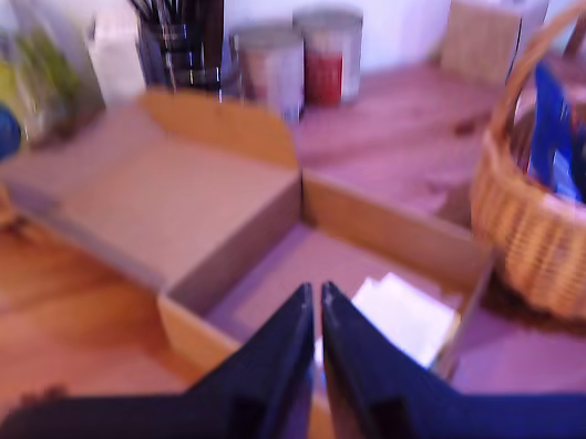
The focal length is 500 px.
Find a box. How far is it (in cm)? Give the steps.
Position in the image: (185, 189)
Opposite edges: (176, 349), (294, 155)
Size in the image = sqrt((294 - 176)^2 + (349 - 155)^2) = 227 px
Physical size: about 21.4 cm
Depth = focal length * physical size / size in the image = 500 * 21.4 / 227 = 47.1 cm
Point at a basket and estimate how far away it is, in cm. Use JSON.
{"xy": [574, 260], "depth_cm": 38.3}
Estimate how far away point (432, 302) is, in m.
0.45
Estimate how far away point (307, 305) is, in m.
0.12
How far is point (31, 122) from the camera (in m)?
0.57
